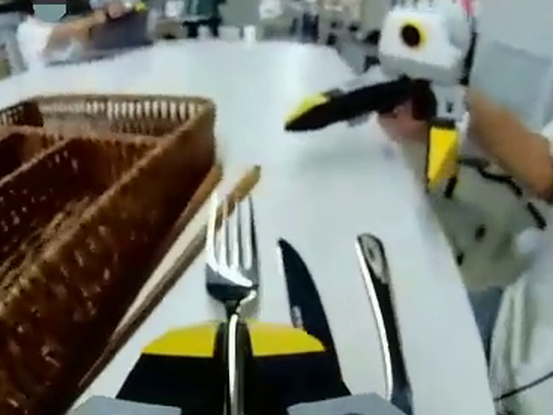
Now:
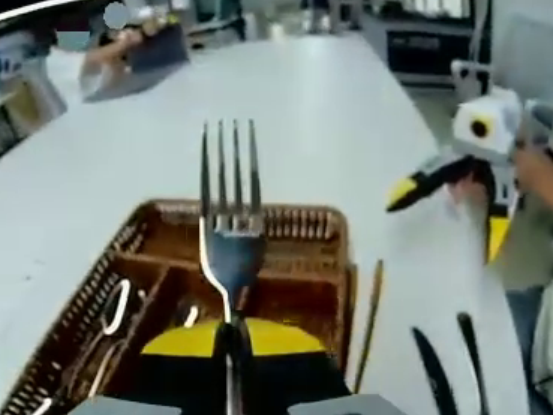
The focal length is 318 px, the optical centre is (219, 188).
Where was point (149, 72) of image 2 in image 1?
[111, 49]
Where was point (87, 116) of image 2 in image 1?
[41, 74]
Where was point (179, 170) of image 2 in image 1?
hidden
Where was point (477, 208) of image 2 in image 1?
[416, 147]
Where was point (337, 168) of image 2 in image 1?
[248, 106]
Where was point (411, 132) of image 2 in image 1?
hidden
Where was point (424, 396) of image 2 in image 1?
hidden
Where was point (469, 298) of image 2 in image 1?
[387, 222]
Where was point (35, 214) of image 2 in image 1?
out of view
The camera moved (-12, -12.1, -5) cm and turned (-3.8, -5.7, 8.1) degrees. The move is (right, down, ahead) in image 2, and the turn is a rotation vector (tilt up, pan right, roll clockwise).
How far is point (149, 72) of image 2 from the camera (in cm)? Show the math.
In image 1: (111, 49)
Lens distortion: too large to triangulate
Depth by eye ≈ 134.5 cm
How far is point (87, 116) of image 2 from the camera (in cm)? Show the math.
In image 1: (41, 74)
Lens distortion: too large to triangulate
Depth by eye ≈ 97.5 cm
